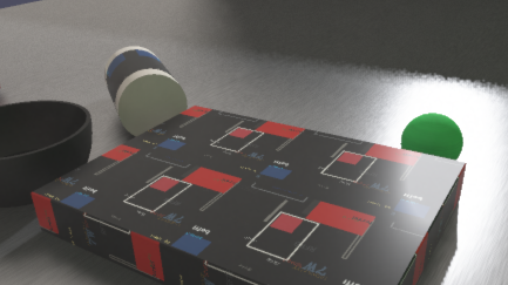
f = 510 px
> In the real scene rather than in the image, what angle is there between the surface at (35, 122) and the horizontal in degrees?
77
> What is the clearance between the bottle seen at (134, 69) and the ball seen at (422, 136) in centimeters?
16.7
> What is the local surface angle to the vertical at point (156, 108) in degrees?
0
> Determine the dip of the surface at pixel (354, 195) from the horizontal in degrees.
0
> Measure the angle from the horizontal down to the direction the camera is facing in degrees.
25
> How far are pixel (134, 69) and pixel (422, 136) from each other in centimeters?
22.3
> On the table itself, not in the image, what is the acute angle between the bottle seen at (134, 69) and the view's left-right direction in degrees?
69
